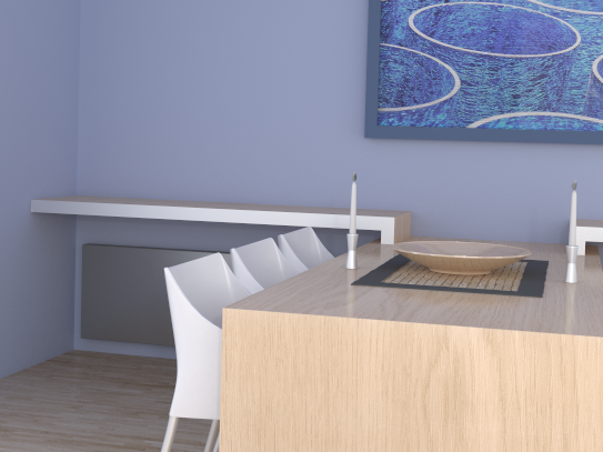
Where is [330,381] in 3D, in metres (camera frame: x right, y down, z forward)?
(0.07, 0.40, 2.57)

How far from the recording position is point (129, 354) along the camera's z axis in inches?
209

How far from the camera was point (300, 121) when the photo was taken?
16.3 feet

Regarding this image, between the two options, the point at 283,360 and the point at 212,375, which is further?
the point at 212,375

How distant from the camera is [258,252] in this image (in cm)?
375

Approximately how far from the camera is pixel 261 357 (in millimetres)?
2620

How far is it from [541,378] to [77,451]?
1.95 metres

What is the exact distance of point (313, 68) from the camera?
4.92m

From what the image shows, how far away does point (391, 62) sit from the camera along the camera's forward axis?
4743 mm

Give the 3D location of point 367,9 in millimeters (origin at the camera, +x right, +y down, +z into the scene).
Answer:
(324, -1071, 4825)

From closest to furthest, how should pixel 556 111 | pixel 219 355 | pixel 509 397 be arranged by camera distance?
pixel 509 397 < pixel 219 355 < pixel 556 111

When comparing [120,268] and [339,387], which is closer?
[339,387]

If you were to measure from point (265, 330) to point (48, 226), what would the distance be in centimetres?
275

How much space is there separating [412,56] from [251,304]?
236 cm

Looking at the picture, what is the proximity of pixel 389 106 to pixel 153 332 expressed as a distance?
5.59 ft

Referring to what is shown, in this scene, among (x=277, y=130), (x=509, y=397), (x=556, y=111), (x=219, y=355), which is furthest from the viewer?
(x=277, y=130)

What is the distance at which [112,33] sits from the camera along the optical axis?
205 inches

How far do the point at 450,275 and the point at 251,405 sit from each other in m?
1.04

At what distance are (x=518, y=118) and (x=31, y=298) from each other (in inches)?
100

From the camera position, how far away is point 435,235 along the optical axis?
15.8 feet

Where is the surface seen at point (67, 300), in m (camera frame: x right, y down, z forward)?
(-1.25, 0.40, 5.30)

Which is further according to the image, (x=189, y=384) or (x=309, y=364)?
(x=189, y=384)

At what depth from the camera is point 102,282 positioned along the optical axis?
5.24 metres
